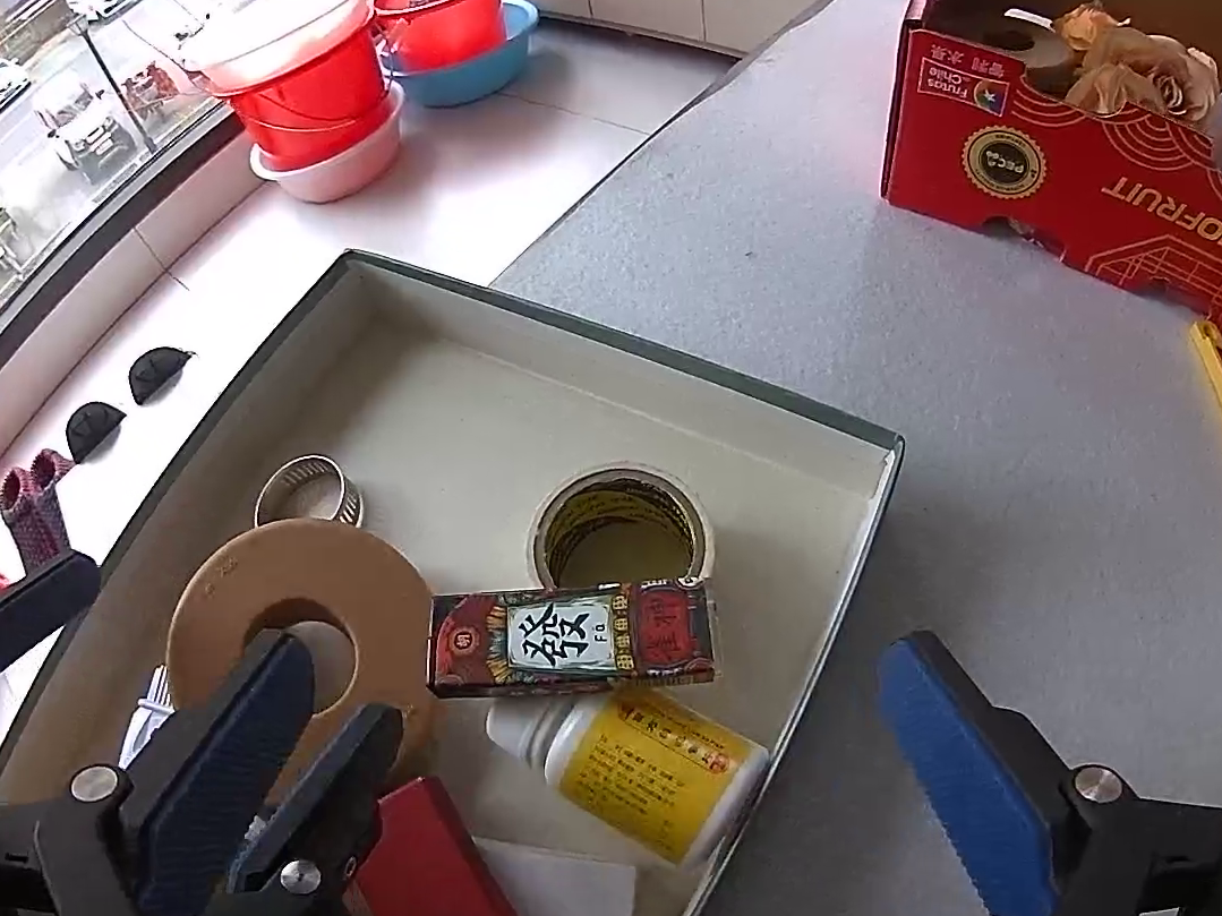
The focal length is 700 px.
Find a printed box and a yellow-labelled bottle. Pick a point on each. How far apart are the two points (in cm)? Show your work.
Printed box: at (573, 642), depth ≈ 14.8 cm
Yellow-labelled bottle: at (658, 767), depth ≈ 13.7 cm
Offset across the image ≈ 3.2 cm
Depth offset = 14.8 - 13.7 = 1.1 cm
Straight-line distance = √(offset across the image² + depth offset²) = √(3.2² + 1.1²) = 3.4 cm
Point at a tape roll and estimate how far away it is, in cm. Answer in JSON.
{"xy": [621, 529], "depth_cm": 20.2}
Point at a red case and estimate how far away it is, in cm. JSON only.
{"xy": [454, 908], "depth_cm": 13.6}
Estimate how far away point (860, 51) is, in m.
0.338
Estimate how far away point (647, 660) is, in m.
0.144
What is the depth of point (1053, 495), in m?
0.194
